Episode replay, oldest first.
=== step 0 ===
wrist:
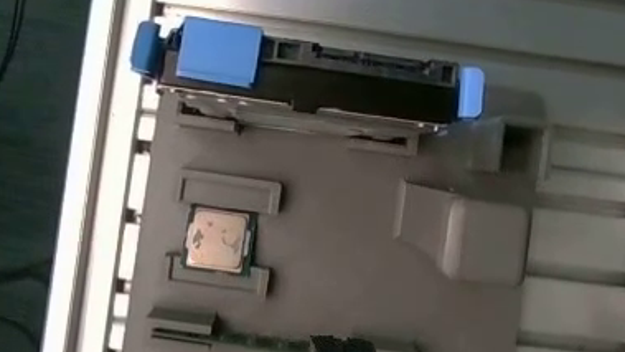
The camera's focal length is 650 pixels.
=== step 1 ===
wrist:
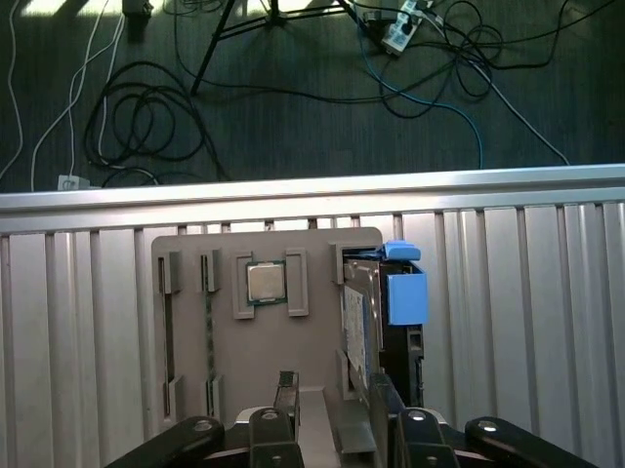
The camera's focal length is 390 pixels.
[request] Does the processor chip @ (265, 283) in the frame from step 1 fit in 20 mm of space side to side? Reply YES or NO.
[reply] NO.
